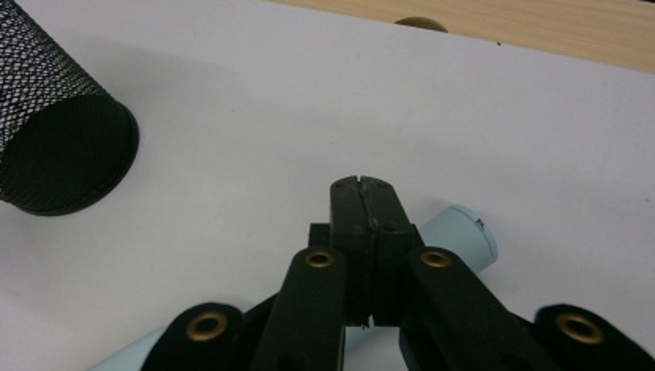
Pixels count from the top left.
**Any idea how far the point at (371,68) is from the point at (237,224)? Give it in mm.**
About 127 mm, straight-line.

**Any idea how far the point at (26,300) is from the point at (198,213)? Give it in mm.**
About 95 mm, straight-line.

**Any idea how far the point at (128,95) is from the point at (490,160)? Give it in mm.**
About 229 mm, straight-line.

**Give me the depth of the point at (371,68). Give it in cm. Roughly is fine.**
Roughly 22 cm.

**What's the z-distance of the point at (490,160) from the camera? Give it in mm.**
About 185 mm from the camera.

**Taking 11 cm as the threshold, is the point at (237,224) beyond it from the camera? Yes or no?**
Yes.

